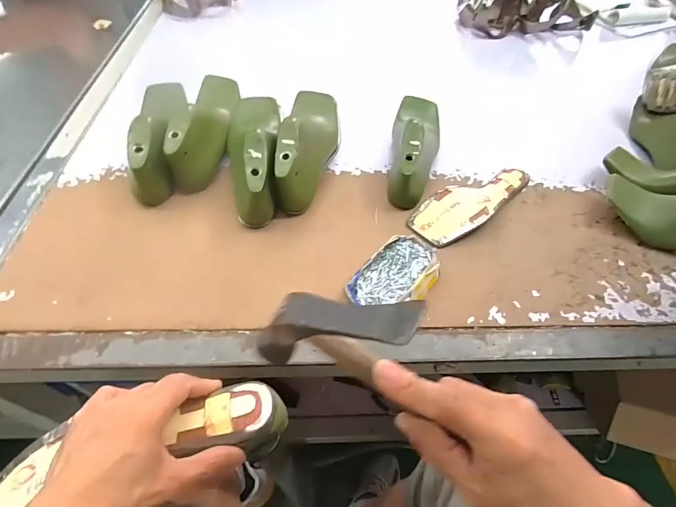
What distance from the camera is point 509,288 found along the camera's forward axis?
47.2cm

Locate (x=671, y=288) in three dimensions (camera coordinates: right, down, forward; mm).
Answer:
(453, 49, 488)

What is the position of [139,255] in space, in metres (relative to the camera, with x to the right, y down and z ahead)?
(-0.259, 0.004, 0.496)

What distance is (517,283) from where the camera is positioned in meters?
0.476

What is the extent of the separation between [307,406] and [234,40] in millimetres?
872

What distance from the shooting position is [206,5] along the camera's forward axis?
0.957m

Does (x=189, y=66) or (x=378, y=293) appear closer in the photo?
(x=378, y=293)

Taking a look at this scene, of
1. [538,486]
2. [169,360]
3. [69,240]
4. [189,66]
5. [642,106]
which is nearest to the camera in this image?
[538,486]

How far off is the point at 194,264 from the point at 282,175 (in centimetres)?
16.6

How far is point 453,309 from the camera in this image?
1.491ft

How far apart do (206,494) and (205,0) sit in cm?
105.6

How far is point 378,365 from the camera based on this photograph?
0.208m

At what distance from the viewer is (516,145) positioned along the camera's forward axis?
733 mm

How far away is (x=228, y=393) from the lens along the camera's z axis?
33.1 cm

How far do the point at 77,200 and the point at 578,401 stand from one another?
977 millimetres

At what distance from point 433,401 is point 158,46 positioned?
0.954m

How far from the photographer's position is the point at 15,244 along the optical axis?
1.659ft

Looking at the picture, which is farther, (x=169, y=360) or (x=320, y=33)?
(x=320, y=33)

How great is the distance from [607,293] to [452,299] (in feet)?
0.696

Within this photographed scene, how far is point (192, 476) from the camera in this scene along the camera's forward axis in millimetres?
283

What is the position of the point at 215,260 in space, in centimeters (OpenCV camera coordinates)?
(-16.6, 1.0, 51.1)

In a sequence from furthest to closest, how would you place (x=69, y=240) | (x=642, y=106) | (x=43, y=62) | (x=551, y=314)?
(x=43, y=62) > (x=642, y=106) > (x=69, y=240) > (x=551, y=314)

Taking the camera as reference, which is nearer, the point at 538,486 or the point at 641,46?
the point at 538,486
